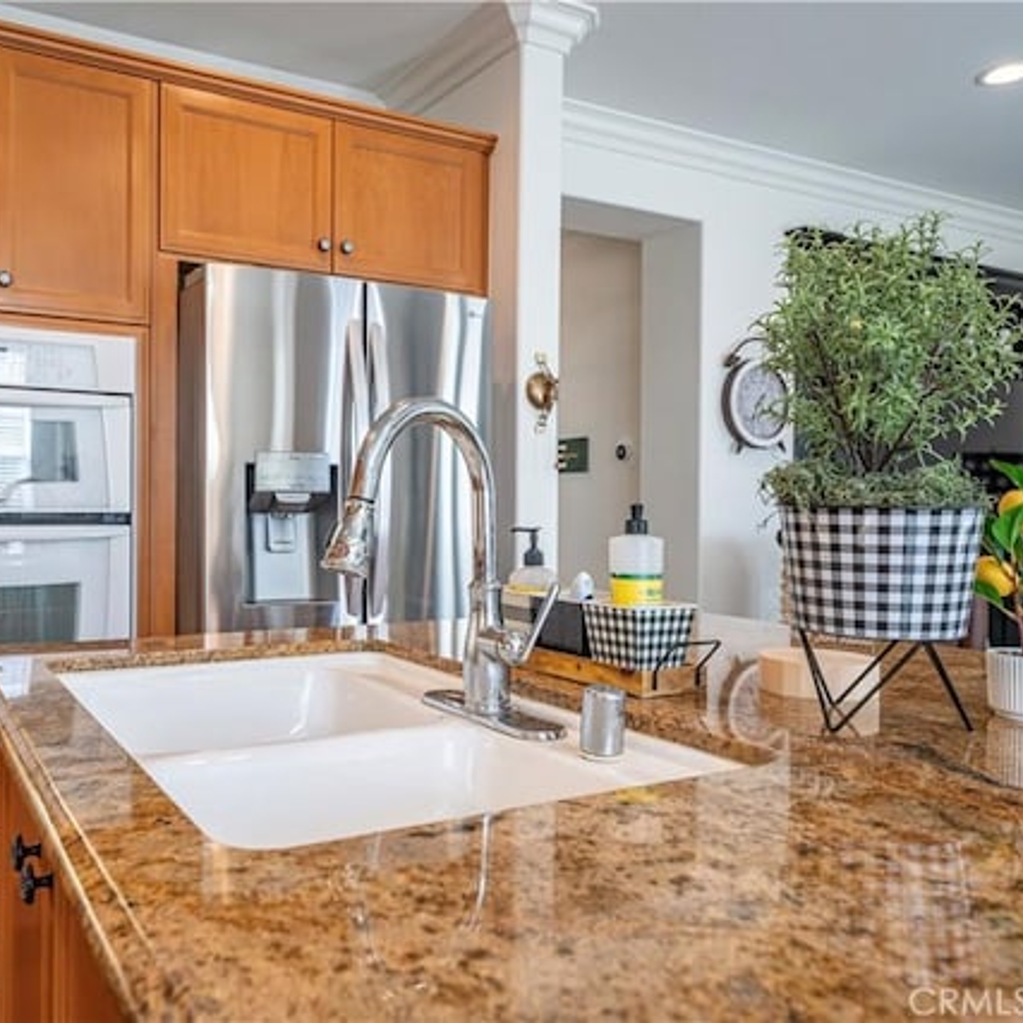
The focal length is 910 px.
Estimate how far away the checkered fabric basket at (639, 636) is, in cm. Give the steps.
Edge pixels: (584, 631), (693, 636)
Real size ≈ 13.0 cm
Size in the image = sqrt((693 - 584)^2 + (636 - 631)^2) = 109 px
Depth = focal length * real size / size in the image = 910 * 13.0 / 109 = 108.5 cm
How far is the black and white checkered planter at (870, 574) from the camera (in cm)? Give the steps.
Edge pixels: (784, 573), (975, 575)
Real size ≈ 18.6 cm
Size in the image = sqrt((975 - 784)^2 + (575 - 573)^2) = 191 px
Depth = focal length * real size / size in the image = 910 * 18.6 / 191 = 88.6 cm
